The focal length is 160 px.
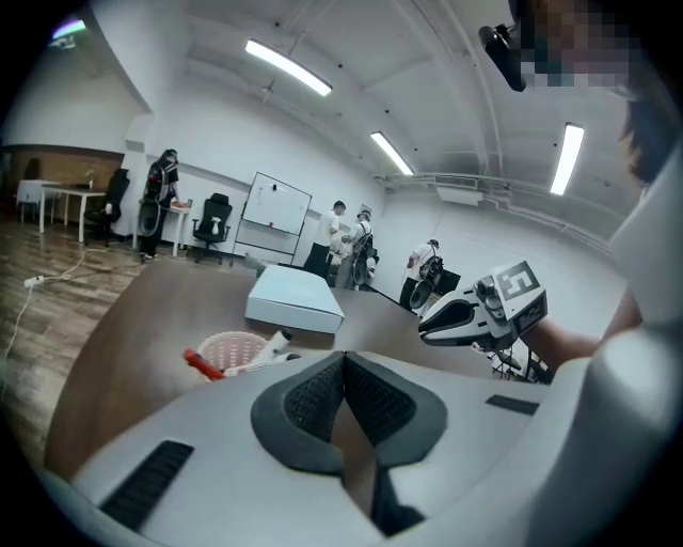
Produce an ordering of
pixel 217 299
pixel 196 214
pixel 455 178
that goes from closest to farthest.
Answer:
1. pixel 217 299
2. pixel 196 214
3. pixel 455 178

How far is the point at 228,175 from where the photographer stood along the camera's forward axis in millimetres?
2275

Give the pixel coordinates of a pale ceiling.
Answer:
(427, 76)

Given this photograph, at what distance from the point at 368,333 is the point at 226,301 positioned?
43.6cm

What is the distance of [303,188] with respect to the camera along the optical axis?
10.429ft

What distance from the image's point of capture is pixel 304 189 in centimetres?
320.6

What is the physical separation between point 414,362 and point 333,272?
3.59 metres

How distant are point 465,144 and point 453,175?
646mm

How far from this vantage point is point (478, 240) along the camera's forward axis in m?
2.95

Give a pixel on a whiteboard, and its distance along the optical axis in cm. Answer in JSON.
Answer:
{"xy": [274, 204], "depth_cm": 283.2}

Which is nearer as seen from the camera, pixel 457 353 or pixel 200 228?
pixel 457 353

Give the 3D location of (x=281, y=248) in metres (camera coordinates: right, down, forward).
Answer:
(-1.323, -0.554, 3.316)

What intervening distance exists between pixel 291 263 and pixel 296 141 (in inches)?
103.69

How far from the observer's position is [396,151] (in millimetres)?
2346

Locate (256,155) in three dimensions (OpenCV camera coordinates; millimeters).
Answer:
(-1606, -2218, 2400)

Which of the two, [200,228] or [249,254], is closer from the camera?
[200,228]

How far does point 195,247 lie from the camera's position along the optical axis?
93.52 inches

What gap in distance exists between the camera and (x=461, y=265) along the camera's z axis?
318.0 centimetres

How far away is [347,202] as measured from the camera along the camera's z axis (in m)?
3.94
